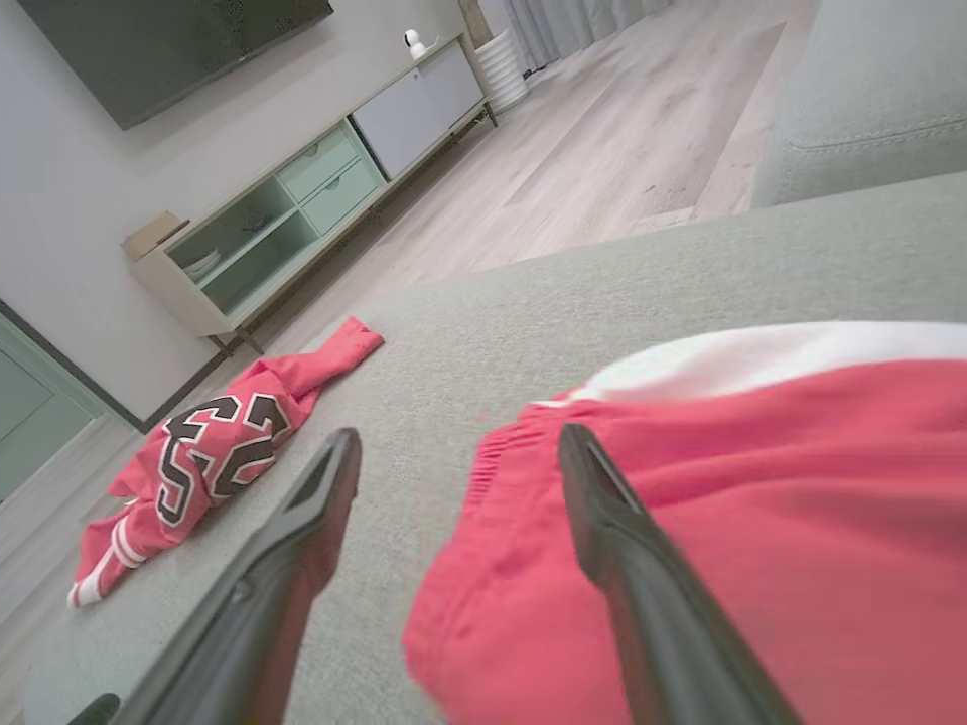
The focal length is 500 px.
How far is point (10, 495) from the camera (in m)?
2.519
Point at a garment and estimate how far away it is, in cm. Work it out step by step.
Pixel: (208, 451)
Edges: (178, 415), (241, 488)
Apparent span = √((241 − 178)² + (488 − 415)²) = 96 px
Physical span ≈ 6.3 cm
Depth = focal length × physical span / apparent span = 500 × 6.3 / 96 = 32.8 cm
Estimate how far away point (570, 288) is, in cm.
31.2
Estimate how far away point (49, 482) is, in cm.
231.4
